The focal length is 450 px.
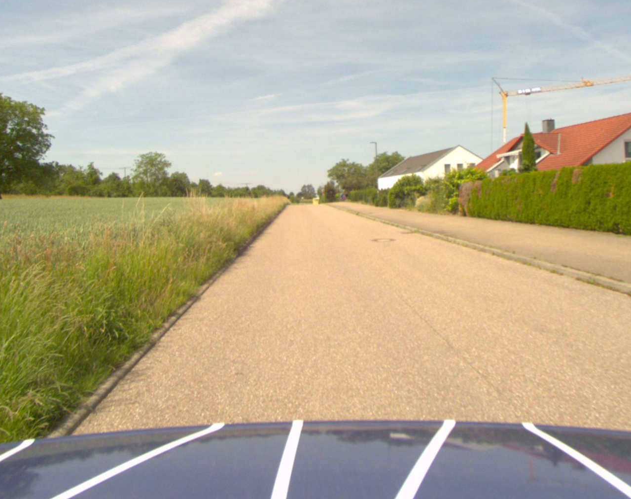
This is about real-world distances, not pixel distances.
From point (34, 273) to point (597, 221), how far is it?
13.0 metres

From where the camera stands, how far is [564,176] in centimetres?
1370

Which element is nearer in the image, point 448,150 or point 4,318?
point 4,318

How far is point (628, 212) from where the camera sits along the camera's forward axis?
36.2ft

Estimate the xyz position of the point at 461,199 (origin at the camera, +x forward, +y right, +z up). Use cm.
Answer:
(2224, 710, 250)

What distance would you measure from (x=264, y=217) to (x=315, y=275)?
1291cm

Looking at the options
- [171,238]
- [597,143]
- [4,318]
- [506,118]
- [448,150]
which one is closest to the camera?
[4,318]

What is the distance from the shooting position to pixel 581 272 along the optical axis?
8.15 m

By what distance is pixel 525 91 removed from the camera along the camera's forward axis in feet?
206

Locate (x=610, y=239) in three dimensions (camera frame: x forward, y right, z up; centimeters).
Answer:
(1168, 741, 30)

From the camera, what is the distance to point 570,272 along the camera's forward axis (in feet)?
26.5

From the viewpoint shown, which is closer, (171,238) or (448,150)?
(171,238)

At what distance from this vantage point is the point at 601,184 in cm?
1211

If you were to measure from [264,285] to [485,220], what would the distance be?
1387cm

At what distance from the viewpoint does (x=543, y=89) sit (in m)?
62.2

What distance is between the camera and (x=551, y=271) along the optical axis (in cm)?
841

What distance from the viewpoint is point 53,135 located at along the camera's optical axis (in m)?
60.5

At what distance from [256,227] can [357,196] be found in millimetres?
43641

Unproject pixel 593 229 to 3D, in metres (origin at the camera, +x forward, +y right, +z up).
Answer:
(12.50, 7.52, 0.59)

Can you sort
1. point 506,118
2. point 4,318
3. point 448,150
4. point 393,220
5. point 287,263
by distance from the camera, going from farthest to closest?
point 506,118 → point 448,150 → point 393,220 → point 287,263 → point 4,318

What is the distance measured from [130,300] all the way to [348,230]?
50.4 feet

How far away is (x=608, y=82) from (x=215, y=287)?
70.6 metres
